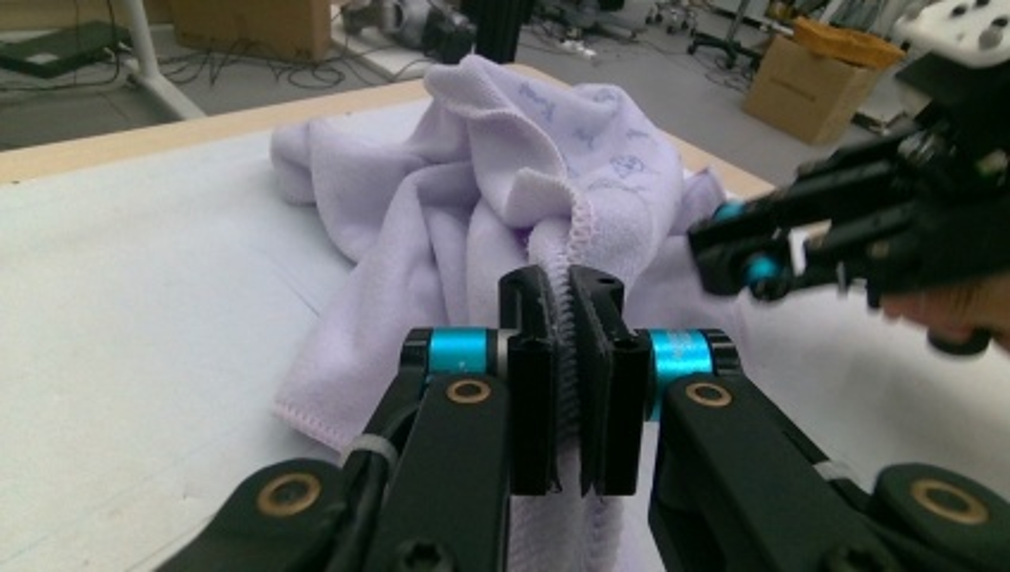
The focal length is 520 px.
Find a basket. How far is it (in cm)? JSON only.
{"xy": [853, 46], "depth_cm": 221.9}
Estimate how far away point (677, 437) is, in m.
0.07
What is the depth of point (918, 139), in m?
0.20
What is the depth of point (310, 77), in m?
1.91
